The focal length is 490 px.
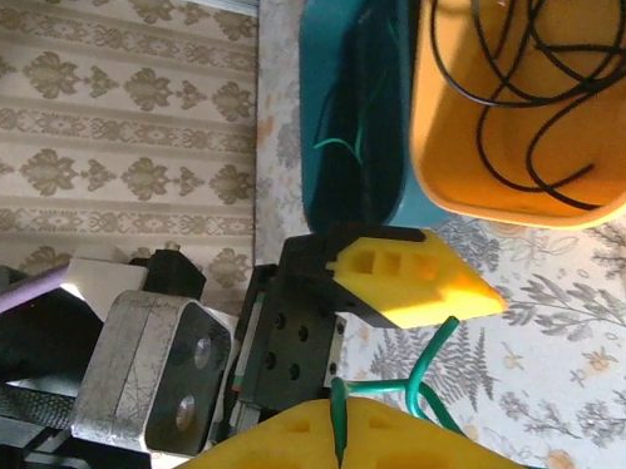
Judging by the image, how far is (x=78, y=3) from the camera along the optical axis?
0.739 m

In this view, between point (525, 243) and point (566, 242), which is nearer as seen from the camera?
point (566, 242)

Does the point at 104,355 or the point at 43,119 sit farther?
the point at 43,119

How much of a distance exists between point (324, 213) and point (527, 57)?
0.217m

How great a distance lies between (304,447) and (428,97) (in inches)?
10.71

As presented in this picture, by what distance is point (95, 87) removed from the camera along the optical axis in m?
0.750

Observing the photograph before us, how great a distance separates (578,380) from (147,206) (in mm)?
668

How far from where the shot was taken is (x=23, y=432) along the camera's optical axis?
205 mm

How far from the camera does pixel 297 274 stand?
0.200 m

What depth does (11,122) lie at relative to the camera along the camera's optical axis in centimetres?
70.2

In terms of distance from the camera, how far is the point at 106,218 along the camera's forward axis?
0.754 m

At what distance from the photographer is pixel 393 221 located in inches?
12.97

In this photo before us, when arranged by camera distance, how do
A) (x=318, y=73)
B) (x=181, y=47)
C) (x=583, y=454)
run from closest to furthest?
(x=583, y=454) < (x=318, y=73) < (x=181, y=47)

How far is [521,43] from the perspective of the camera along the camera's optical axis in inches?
11.96

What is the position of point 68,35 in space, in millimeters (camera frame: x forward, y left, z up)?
(733, 361, 294)

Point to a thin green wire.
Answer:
(334, 141)

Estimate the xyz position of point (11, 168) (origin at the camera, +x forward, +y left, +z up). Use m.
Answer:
(0.701, 0.424, 0.093)

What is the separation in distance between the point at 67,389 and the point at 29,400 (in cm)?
1.3
